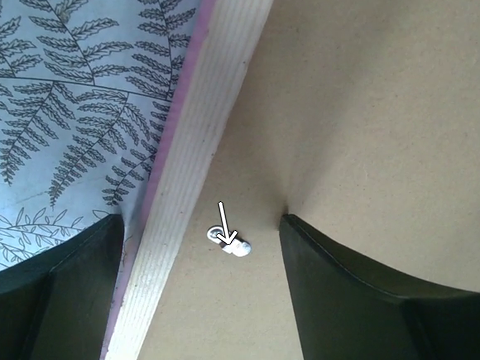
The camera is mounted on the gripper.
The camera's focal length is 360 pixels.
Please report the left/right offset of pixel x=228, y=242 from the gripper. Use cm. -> Right: 1.1 centimetres.
